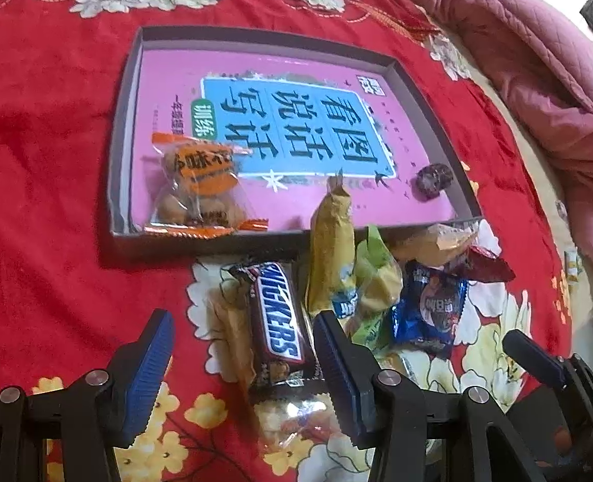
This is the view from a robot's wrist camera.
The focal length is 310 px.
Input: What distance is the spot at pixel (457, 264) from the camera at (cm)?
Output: Approx. 21.7 centimetres
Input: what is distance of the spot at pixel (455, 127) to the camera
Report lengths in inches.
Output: Approx. 14.1 inches
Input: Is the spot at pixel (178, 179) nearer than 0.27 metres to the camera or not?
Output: Yes
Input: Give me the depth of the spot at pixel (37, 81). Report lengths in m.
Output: Approx. 0.180 metres
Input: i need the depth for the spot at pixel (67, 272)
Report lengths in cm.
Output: Approx. 14.8 centimetres
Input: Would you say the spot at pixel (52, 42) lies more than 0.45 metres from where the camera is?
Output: No
